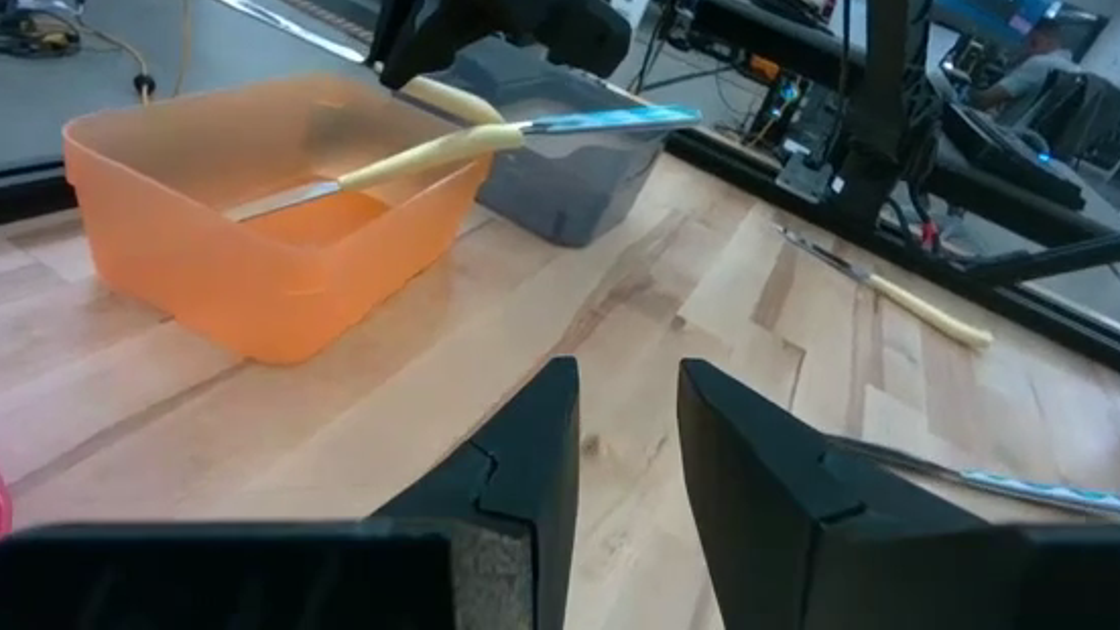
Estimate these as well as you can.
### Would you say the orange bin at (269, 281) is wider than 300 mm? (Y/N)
N

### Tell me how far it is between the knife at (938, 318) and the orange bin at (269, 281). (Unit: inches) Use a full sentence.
The Euclidean distance from the knife at (938, 318) to the orange bin at (269, 281) measures 21.4 in.

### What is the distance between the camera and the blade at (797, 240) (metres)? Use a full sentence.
The depth of the blade at (797, 240) is 0.642 m.

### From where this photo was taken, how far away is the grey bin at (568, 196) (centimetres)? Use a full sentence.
In this image, the depth of the grey bin at (568, 196) is roughly 45.2 cm.

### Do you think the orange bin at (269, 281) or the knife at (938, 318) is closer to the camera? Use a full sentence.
The nearer to the camera, of the orange bin at (269, 281) and the knife at (938, 318), is the orange bin.

